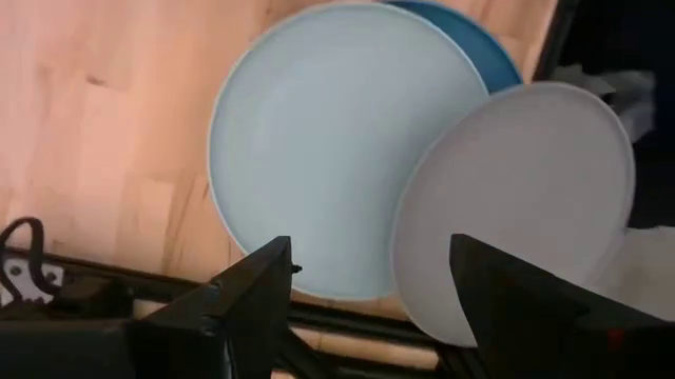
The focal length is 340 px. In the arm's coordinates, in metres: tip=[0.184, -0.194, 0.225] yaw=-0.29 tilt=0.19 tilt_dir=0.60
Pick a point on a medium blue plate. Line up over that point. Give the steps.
Medium blue plate: at (480, 41)
Spot straight below the gripper: (323, 166)
Error right in the picture ≈ 0.146 m
Error up in the picture ≈ 0.115 m
Picture right, in the arm's axes = (cos(yaw), sin(yaw)) = (cos(-0.29), sin(-0.29)) = (0.958, -0.286)
Picture up, in the arm's axes = (-sin(yaw), cos(yaw)) = (0.286, 0.958)
Move = error right * picture right + error up * picture up = 0.146 * (0.958, -0.286) + 0.115 * (0.286, 0.958) = (0.173, 0.068) m
New position = tip + move = (0.184, -0.194) + (0.173, 0.068) = (0.357, -0.126) m
Distance to move = sqrt(0.173^2 + 0.068^2) = 0.186 m
Lined up before the move (within 0.02 m)? 0.186 >= 0.02, so no
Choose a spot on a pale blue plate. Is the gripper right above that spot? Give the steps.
Pale blue plate: at (338, 148)
Spot straight below the gripper: (323, 166)
Error right in the picture ≈ 0.014 m
Error up in the picture ≈ 0.016 m
Picture right, in the arm's axes = (cos(yaw), sin(yaw)) = (cos(-0.29), sin(-0.29)) = (0.958, -0.286)
Picture up, in the arm's axes = (-sin(yaw), cos(yaw)) = (0.286, 0.958)
Move = error right * picture right + error up * picture up = 0.014 * (0.958, -0.286) + 0.016 * (0.286, 0.958) = (0.018, 0.011) m
New position = tip + move = (0.184, -0.194) + (0.018, 0.011) = (0.202, -0.183) m
Distance to move = sqrt(0.018^2 + 0.011^2) = 0.021 m
Lined up (within 0.02 m)? 0.021 >= 0.02, so no
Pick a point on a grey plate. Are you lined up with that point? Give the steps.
Grey plate: at (521, 200)
Spot straight below the gripper: (323, 166)
Error right in the picture ≈ 0.199 m
Error up in the picture ≈ -0.038 m
Picture right, in the arm's axes = (cos(yaw), sin(yaw)) = (cos(-0.29), sin(-0.29)) = (0.958, -0.286)
Picture up, in the arm's axes = (-sin(yaw), cos(yaw)) = (0.286, 0.958)
Move = error right * picture right + error up * picture up = 0.199 * (0.958, -0.286) + (-0.038) * (0.286, 0.958) = (0.180, -0.093) m
New position = tip + move = (0.184, -0.194) + (0.180, -0.093) = (0.364, -0.287) m
Distance to move = sqrt(0.180^2 + (-0.093)^2) = 0.203 m
Lined up (within 0.02 m)? 0.203 >= 0.02, so no
